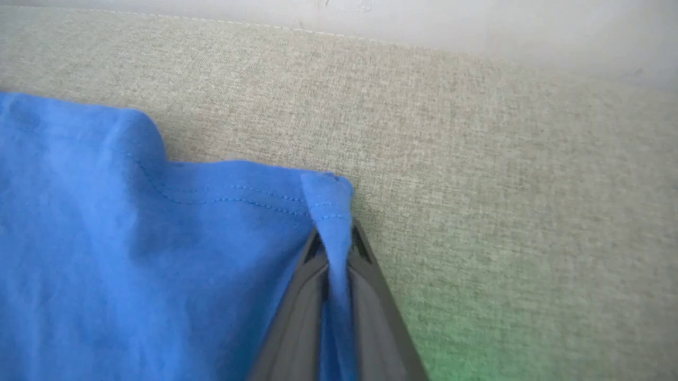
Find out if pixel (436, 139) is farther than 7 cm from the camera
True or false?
true
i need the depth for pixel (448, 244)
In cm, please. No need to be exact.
It's roughly 9 cm from the lens.
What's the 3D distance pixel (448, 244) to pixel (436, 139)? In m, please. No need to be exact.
Just about 0.05 m.
